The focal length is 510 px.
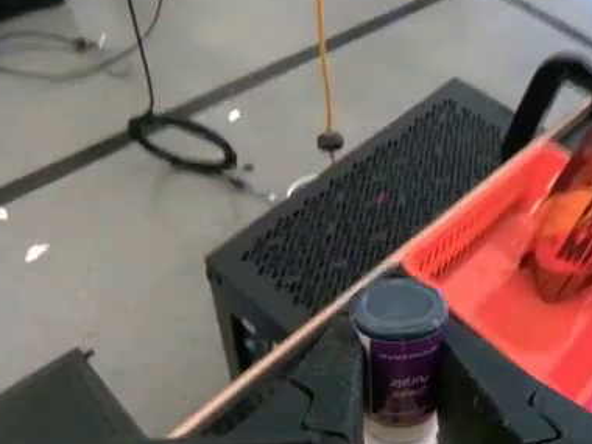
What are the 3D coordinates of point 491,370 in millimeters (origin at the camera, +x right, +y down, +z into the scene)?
(31, 23, 75)

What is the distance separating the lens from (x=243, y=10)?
2095 mm

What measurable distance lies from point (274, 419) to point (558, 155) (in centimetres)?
32.0

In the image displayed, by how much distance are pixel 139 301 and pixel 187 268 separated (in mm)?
139

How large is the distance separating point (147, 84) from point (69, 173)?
1.429ft

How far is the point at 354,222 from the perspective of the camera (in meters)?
0.700

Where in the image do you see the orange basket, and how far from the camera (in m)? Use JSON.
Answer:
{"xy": [505, 260], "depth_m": 0.327}

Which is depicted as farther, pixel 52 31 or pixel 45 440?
pixel 52 31

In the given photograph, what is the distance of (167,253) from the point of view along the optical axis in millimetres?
1339

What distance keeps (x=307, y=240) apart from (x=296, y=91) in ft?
3.929

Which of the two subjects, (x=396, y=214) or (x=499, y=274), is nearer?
(x=499, y=274)

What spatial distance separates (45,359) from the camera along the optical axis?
1.158 m

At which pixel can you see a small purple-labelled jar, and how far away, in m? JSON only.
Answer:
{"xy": [398, 373], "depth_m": 0.089}

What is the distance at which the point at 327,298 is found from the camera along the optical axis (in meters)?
0.623

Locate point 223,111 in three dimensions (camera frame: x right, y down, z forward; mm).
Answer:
(-229, -357, 1697)

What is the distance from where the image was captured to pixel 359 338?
9.2cm

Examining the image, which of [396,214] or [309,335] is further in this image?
[396,214]

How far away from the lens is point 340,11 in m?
2.124

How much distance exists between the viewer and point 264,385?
0.736ft
